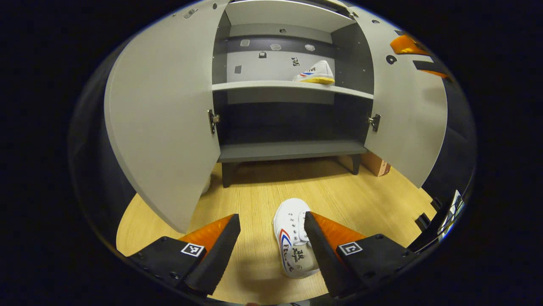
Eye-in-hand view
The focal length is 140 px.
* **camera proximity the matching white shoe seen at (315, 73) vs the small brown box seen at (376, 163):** The matching white shoe
